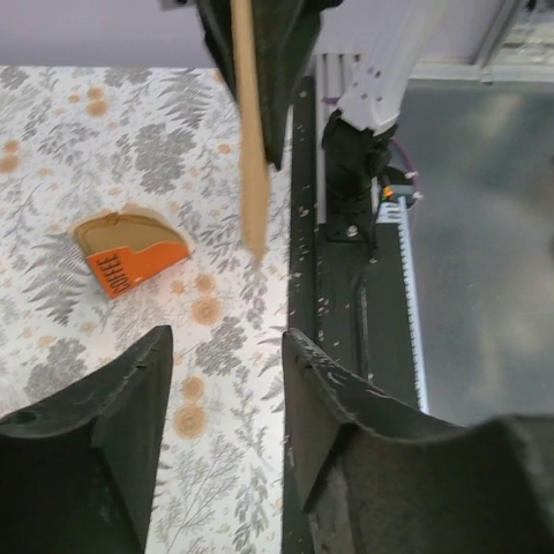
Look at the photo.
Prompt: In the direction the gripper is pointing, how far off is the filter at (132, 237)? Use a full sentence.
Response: In the gripper's forward direction, the gap from the tips to the filter at (132, 237) measures 0.316 meters.

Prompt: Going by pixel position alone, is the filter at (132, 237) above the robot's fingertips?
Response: Yep.

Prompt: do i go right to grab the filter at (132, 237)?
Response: nope

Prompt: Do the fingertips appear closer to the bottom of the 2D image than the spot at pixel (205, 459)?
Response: Nope.

